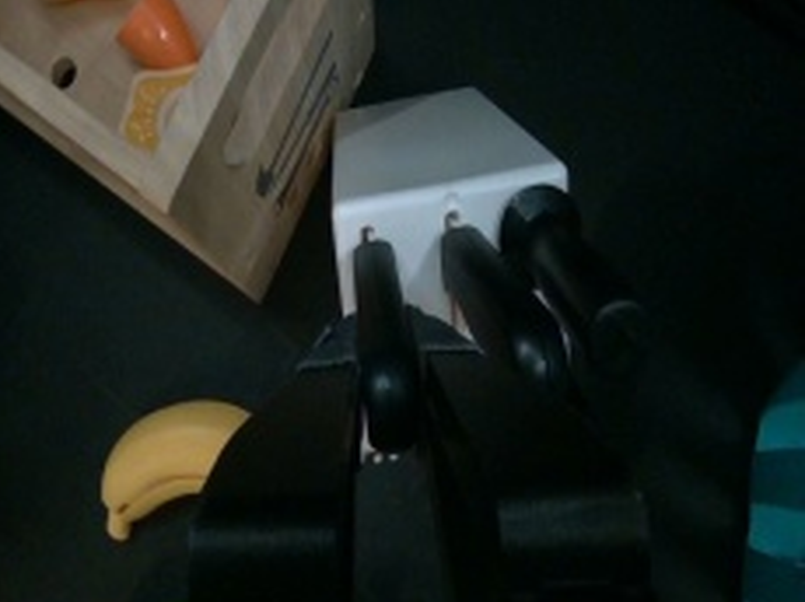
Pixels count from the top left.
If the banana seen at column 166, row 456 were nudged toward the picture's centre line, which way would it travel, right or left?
right

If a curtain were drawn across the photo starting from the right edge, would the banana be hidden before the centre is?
no

